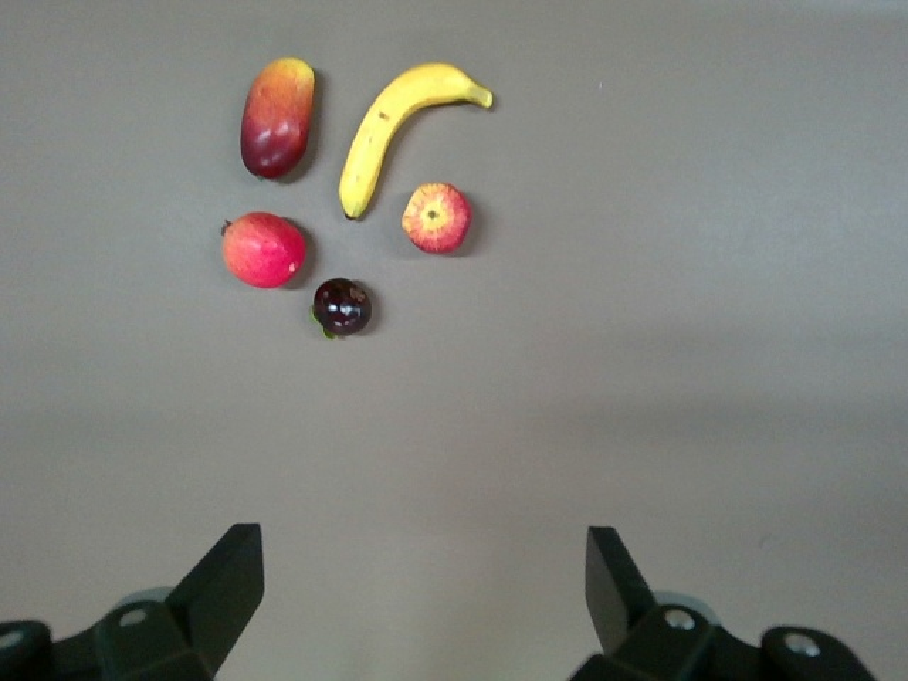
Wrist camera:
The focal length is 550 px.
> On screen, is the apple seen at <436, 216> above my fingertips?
yes
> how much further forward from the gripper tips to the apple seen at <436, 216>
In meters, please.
roughly 0.378 m
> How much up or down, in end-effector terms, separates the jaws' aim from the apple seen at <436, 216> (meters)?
up by 0.154 m
